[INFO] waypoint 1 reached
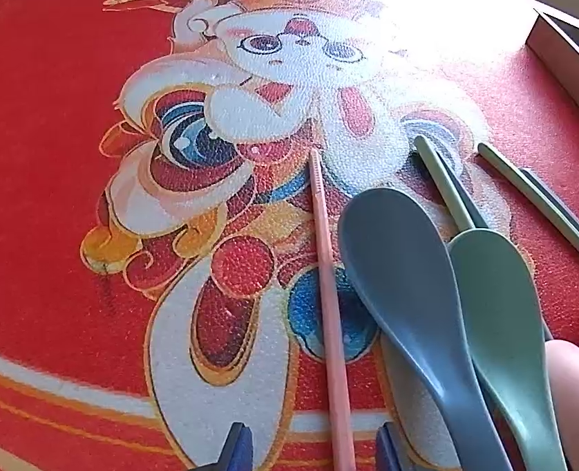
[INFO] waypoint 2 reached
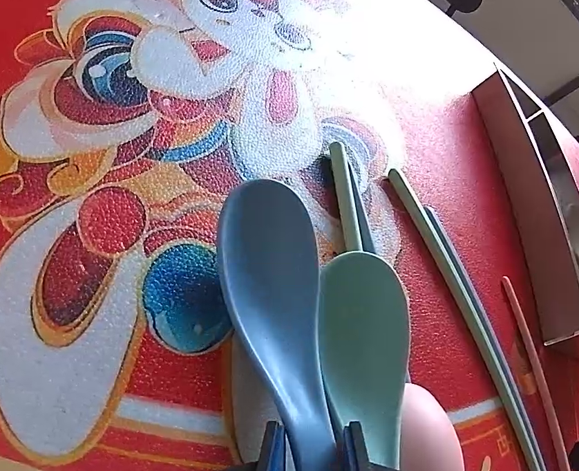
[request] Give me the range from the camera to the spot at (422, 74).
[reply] 0.341 m
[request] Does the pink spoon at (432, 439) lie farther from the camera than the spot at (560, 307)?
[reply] nope
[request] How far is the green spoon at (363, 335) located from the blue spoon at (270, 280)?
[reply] 0.039 m
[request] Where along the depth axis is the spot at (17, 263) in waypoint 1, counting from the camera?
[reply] 0.154 m
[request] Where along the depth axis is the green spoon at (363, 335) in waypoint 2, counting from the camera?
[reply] 0.146 m
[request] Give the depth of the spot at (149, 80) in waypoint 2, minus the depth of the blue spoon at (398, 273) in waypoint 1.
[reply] 0.028 m
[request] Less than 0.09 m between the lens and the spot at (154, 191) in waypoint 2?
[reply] nope
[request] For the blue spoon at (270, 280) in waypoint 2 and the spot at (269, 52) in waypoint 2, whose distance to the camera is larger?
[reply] the spot at (269, 52) in waypoint 2
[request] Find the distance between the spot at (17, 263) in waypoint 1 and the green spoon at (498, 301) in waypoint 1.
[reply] 0.194 m
